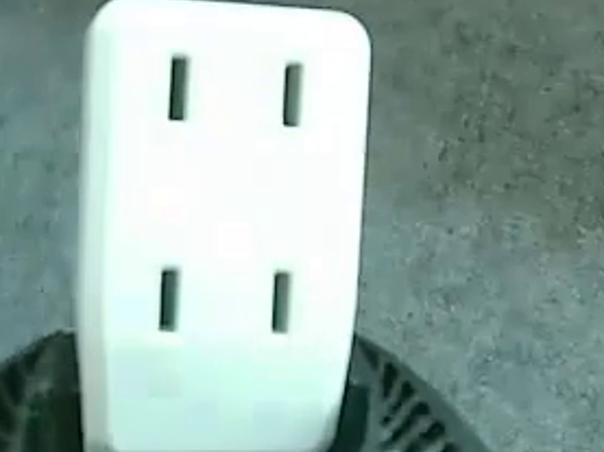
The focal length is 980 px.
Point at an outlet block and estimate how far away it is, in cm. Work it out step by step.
Location: (225, 212)
Endpoints: (79, 228), (360, 238)
Size in pixels = √((360 - 79)² + (238 - 228)²) = 281 px
Physical size ≈ 3.2 cm
Distance from the camera = focal length × physical size / size in pixels = 980 × 3.2 / 281 = 11.2 cm
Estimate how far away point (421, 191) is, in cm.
33.1
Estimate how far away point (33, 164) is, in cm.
30.3
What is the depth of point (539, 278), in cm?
33.2
